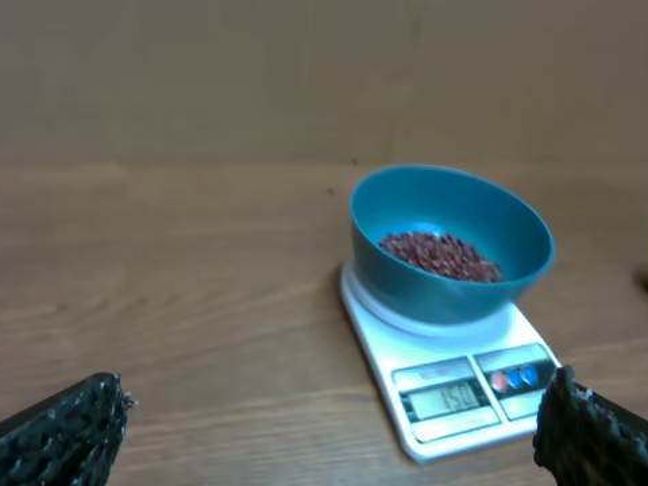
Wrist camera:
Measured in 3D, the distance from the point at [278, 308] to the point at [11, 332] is 21 centimeters.
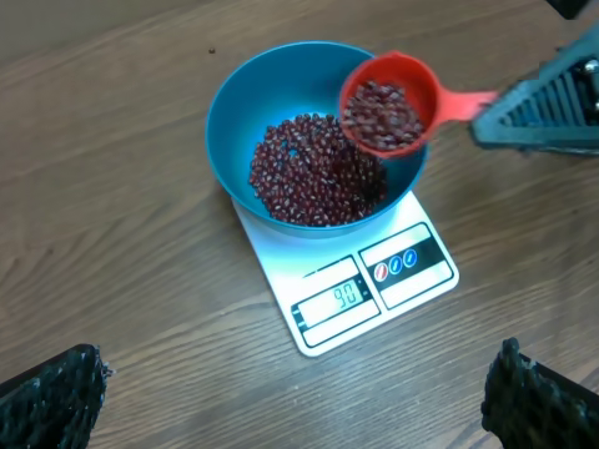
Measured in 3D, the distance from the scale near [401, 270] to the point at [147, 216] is 24 centimeters.
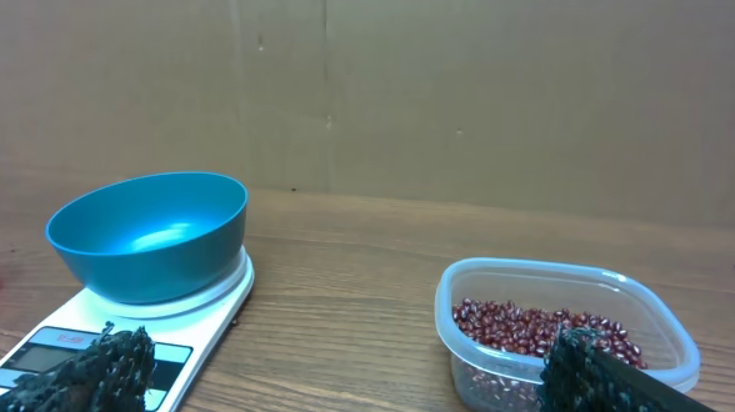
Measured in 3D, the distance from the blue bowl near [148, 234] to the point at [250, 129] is 26 centimeters.
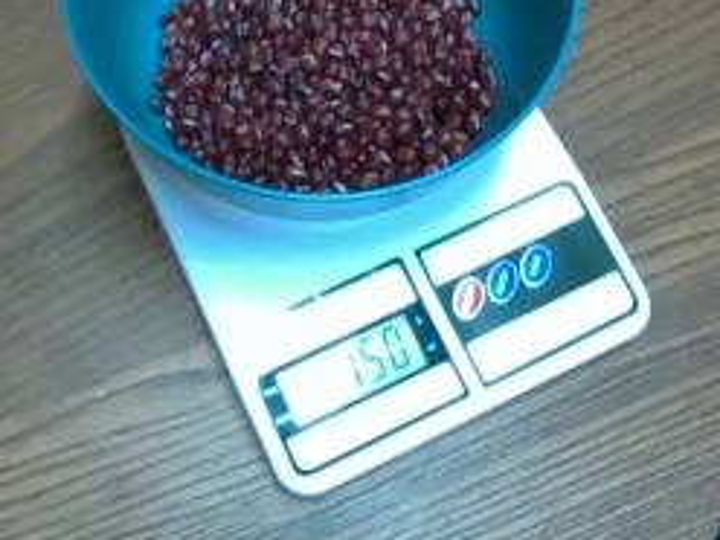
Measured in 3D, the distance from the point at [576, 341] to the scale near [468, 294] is 4 centimeters.
